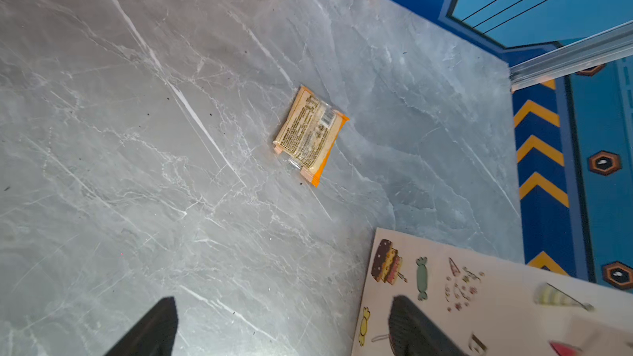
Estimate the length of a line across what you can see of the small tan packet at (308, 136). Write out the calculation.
True size ~ 8.9 cm
Edges: (295, 164), (326, 102)
Size in the image = sqrt((326 - 295)**2 + (164 - 102)**2) = 69 px
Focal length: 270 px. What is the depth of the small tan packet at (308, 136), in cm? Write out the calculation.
Distance from the camera = focal length * true size / size in the image = 270 * 8.9 / 69 = 34.8 cm
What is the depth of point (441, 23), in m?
0.534
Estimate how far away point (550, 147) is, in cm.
59.9
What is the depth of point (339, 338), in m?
0.335
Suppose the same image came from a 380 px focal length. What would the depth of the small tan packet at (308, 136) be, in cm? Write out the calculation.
Distance from the camera = focal length * true size / size in the image = 380 * 8.9 / 69 = 49.0 cm
